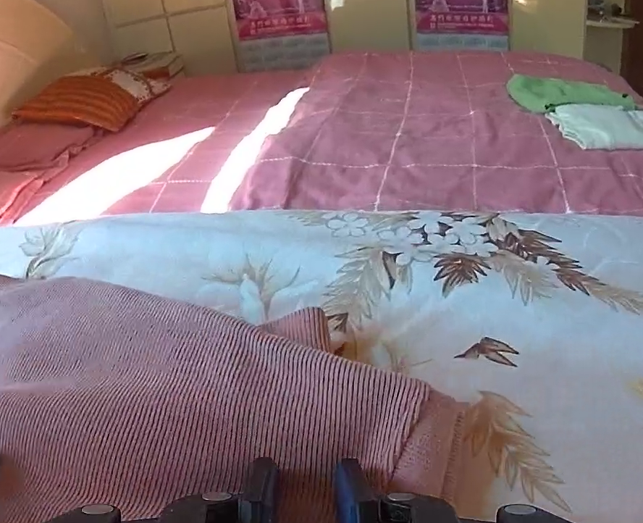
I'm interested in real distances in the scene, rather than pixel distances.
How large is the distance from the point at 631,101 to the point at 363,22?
1.28 meters

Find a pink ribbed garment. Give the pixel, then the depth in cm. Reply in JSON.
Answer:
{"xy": [132, 393], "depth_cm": 16.6}

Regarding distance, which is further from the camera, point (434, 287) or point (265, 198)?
point (265, 198)

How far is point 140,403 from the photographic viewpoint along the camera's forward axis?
16.1 cm

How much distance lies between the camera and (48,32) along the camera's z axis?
1.74m

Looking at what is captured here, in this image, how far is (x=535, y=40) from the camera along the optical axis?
2031 millimetres

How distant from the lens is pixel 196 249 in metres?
0.28

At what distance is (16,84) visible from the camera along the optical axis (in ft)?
5.25

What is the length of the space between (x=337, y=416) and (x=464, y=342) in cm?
8.4

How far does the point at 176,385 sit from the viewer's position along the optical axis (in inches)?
6.57

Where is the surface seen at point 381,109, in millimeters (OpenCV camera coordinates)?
(135, -343, 1183)

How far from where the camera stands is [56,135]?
1.44 m

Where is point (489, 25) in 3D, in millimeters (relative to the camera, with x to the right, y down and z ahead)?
(691, -1000, 2036)

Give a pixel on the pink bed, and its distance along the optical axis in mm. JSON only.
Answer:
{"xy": [380, 154], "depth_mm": 965}

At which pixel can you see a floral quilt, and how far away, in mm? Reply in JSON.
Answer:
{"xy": [633, 350], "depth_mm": 189}

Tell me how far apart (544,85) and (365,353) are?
1.25 meters

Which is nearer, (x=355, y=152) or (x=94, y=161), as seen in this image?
(x=355, y=152)

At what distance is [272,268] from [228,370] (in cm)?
9.8

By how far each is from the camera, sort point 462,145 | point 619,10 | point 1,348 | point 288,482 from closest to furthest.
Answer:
1. point 288,482
2. point 1,348
3. point 462,145
4. point 619,10

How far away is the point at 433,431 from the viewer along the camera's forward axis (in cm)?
15.1
